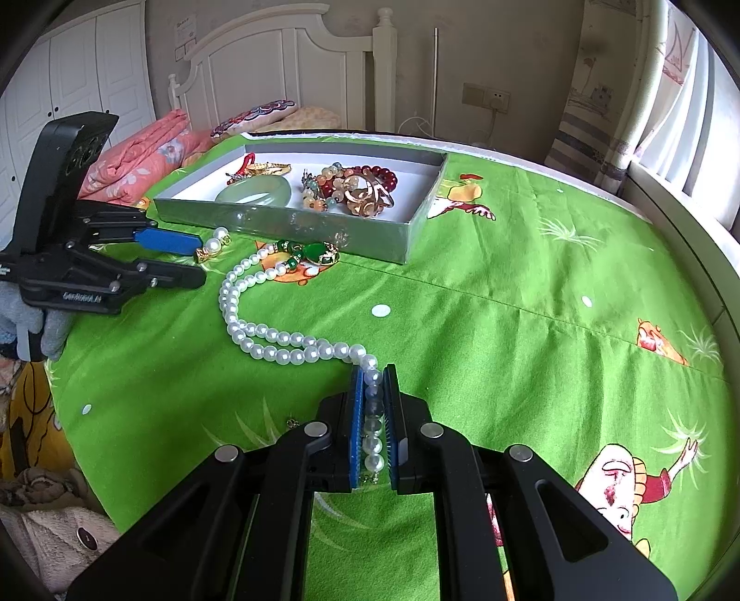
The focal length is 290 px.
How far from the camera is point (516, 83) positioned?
68.5cm

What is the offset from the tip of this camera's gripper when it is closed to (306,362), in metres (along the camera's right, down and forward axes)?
(-0.034, -0.008, 0.009)

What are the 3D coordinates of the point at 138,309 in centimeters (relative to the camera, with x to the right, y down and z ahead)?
(-18.0, 0.3, 16.5)

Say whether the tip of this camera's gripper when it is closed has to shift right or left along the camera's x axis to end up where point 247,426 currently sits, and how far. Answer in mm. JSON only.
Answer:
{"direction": "left", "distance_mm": 59}

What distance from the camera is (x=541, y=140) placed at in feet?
2.601

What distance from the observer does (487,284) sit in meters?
0.173

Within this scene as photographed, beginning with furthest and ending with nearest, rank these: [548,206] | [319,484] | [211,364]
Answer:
[548,206] > [211,364] > [319,484]

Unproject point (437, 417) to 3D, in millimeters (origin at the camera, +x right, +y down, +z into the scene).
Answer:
(29, 49, 117)

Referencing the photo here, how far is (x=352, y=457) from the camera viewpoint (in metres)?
0.067

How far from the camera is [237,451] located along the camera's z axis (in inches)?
2.44

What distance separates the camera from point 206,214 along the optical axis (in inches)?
8.63

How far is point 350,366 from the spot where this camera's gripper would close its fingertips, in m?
0.015

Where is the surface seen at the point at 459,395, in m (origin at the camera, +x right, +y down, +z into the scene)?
(0.041, 0.042, 0.124)

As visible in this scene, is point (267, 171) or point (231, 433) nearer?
point (231, 433)

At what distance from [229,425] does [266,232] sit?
14.8 centimetres

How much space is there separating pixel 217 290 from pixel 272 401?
0.316 feet

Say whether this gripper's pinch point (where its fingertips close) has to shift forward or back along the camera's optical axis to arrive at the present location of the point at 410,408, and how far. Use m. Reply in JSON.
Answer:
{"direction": "back", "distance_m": 0.041}

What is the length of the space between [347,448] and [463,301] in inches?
4.68

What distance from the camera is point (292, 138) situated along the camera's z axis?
45.8 centimetres

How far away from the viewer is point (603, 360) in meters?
0.127

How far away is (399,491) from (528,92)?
3.802 ft

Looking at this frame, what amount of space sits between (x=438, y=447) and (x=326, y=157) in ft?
1.130

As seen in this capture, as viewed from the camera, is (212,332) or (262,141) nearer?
(212,332)

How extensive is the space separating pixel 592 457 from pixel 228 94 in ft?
5.895

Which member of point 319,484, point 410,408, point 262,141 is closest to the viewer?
point 319,484

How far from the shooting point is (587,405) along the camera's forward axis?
0.365 ft

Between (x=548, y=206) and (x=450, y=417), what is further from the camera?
(x=548, y=206)
